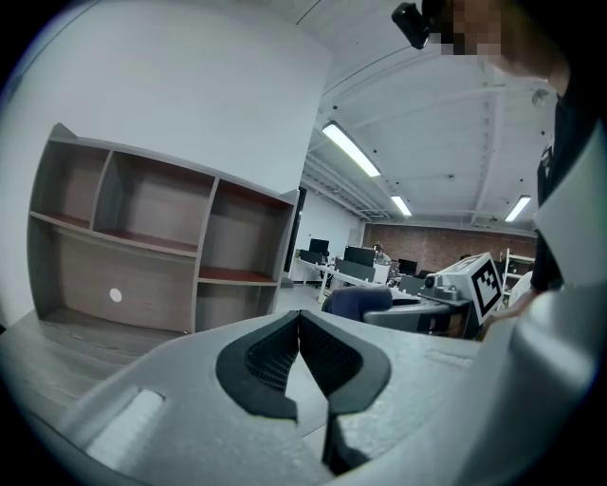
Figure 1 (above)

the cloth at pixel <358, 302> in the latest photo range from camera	0.15 m
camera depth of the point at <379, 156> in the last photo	2.16 m
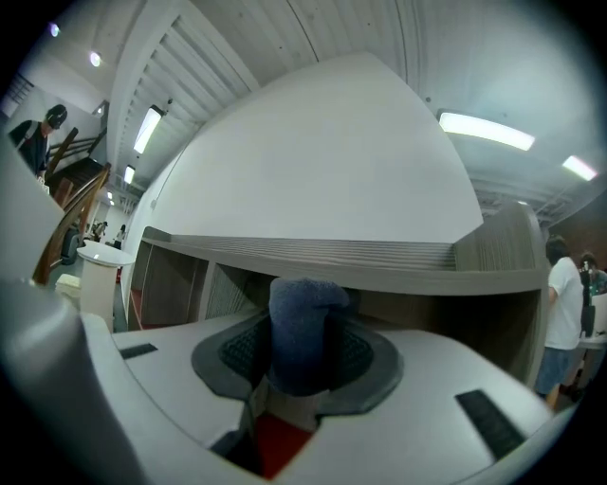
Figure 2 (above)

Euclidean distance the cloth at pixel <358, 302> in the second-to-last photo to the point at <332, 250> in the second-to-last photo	4.75 m
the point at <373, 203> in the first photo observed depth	4.08 m
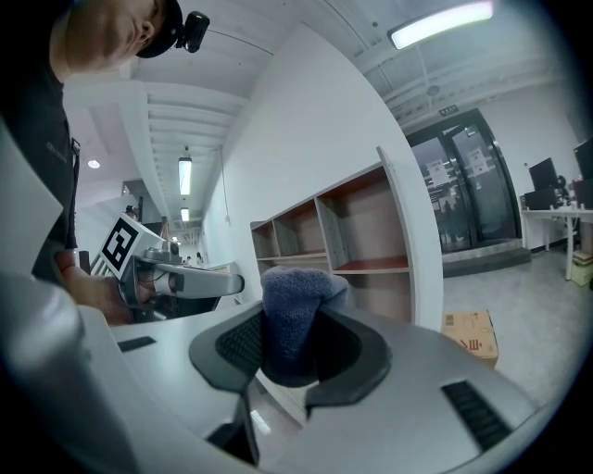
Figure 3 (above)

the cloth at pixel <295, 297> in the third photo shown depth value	0.08 m
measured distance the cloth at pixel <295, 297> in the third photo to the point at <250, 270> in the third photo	1.48 m
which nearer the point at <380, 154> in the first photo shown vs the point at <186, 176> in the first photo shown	the point at <186, 176> in the first photo shown
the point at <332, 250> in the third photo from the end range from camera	4.79 m
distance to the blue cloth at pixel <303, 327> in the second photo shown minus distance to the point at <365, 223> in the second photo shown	-0.14 m
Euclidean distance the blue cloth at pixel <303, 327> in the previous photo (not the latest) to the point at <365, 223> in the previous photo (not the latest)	0.19 m
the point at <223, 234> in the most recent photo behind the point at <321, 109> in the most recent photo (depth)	1.59 m
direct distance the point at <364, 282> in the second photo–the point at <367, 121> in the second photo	0.42 m
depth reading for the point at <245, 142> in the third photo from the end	0.48 m
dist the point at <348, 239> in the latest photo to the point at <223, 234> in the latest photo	2.11 m
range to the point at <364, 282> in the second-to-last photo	0.07 m
